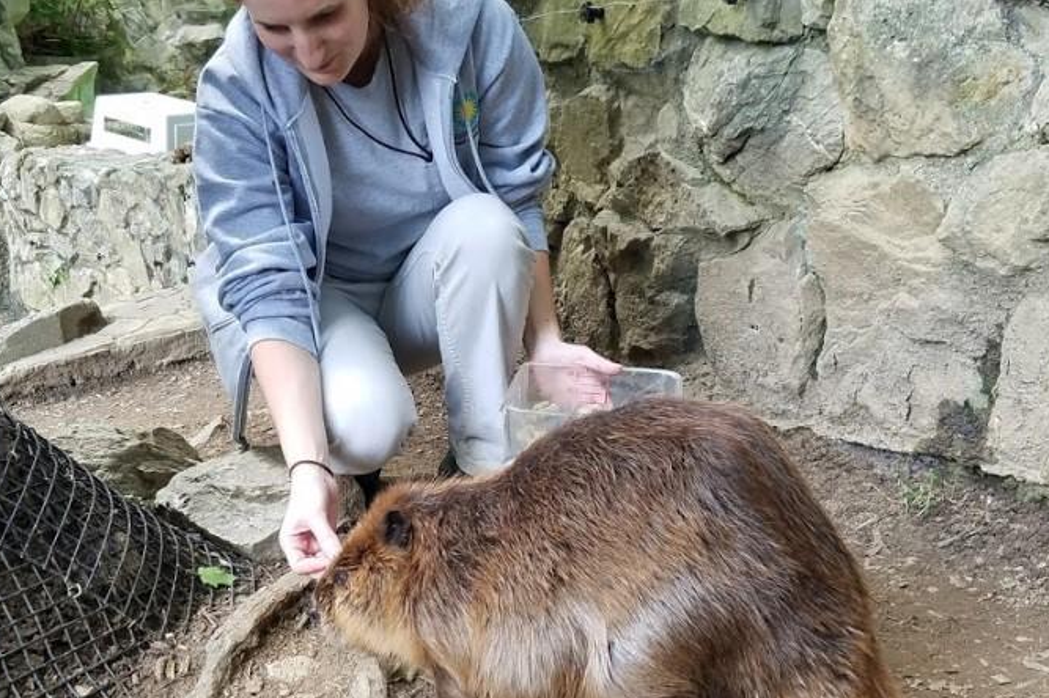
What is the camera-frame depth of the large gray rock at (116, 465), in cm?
260.7
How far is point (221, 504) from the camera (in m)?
2.363
